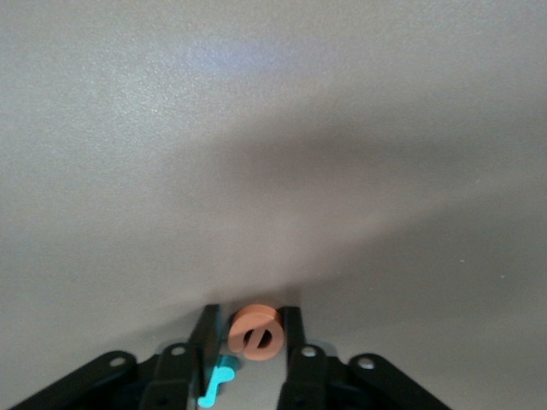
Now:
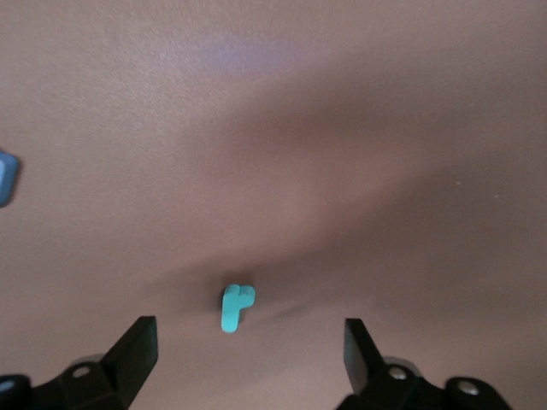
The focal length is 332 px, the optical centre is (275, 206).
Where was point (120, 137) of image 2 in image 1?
[102, 191]
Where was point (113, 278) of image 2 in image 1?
[81, 338]
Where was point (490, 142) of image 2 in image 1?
[496, 221]
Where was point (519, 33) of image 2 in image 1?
[528, 114]
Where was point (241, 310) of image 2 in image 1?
[220, 382]
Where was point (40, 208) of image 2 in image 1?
[7, 260]
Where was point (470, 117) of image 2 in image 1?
[476, 194]
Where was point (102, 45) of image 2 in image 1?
[91, 96]
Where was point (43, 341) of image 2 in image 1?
out of view
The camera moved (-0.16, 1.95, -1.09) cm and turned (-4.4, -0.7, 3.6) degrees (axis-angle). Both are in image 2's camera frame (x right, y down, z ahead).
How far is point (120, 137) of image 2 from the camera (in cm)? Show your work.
Same point in image 1: (102, 191)
Lens distortion: small
Without the rotation = (102, 191) rotated by (4.4, 0.7, -3.6) degrees = (105, 176)
Parallax in y = 176 - 137 = 39 px
Pixels from centre = 176 - 206 = -30 px
Depth = (focal length * move down - pixels from centre * move ahead) / parallax = (332 * 1.95 - (-30) * (-1.09)) / 39 = (647.4 - 32.7) / 39 = 614.7 / 39 = 15.8 cm
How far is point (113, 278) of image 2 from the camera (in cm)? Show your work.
Same point in image 1: (81, 338)
Lens distortion: small
Without the rotation = (81, 338) rotated by (4.4, 0.7, -3.6) degrees = (99, 320)
Parallax in y = 320 - 278 = 42 px
Pixels from centre = 320 - 206 = 114 px
Depth = (focal length * move down - pixels from centre * move ahead) / parallax = (332 * 1.95 - 114 * (-1.09)) / 42 = (647.4 - (-124.26)) / 42 = 771.66 / 42 = 18.4 cm
